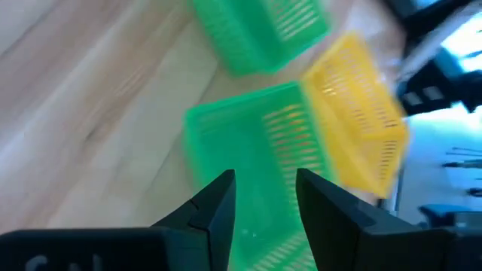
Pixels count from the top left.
How far away from the fingertips is the green basket seen at [261, 31]?
207 mm
Estimate the straight-line distance from the gripper tips to the yellow basket seen at [362, 127].
264 mm
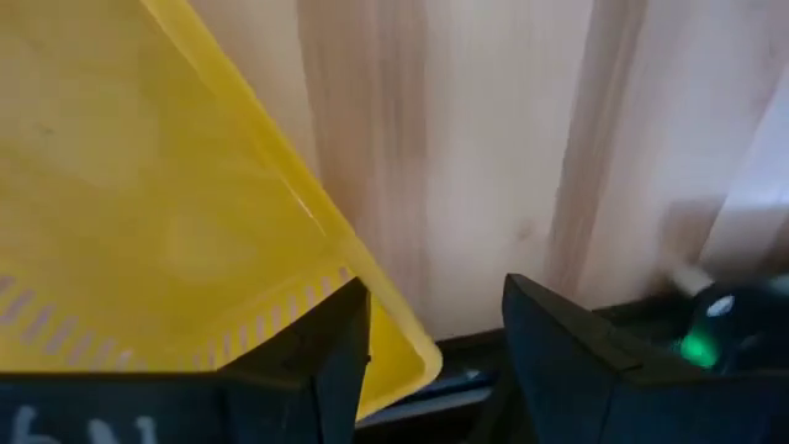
How far away from the fingertips is the yellow basket seen at [179, 241]?
86 mm
